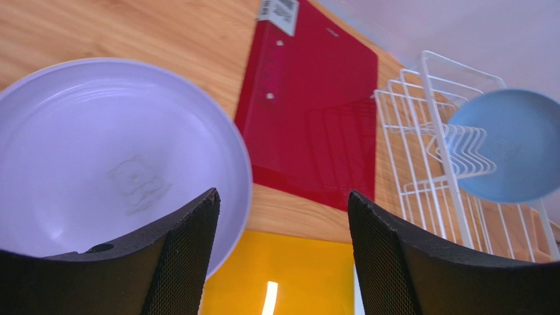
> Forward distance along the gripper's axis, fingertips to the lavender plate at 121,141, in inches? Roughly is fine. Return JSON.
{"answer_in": 3}
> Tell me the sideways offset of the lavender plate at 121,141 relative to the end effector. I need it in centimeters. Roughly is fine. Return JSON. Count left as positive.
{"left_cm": 14}
